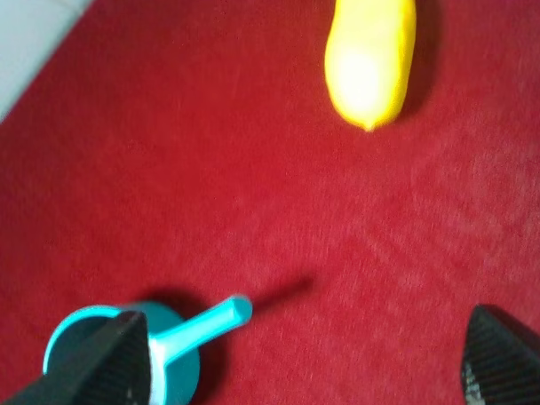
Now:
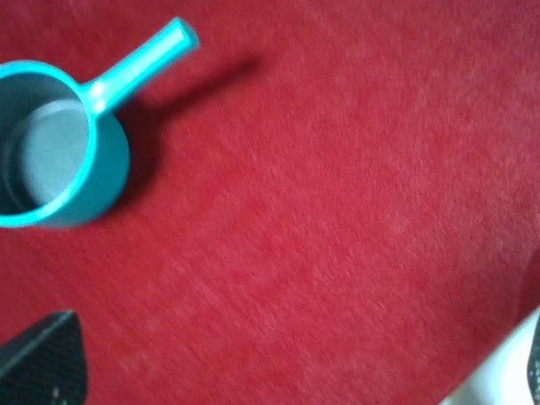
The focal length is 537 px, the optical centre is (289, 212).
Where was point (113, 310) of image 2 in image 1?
out of view
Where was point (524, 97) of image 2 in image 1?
out of view
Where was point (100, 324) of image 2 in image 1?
out of view
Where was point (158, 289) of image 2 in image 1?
out of view
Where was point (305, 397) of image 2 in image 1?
out of view
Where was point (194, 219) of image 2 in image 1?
out of view
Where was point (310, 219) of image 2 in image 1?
out of view
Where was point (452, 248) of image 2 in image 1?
out of view
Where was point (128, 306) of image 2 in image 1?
out of view
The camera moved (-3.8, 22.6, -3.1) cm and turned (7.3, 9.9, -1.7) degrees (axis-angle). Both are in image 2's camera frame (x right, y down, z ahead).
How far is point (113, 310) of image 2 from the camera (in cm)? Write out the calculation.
Same point in image 1: out of view, so can't triangulate
Estimated depth ≈ 39.4 cm
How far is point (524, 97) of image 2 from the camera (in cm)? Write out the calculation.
Same point in image 1: out of view, so can't triangulate
Estimated depth ≈ 39.2 cm
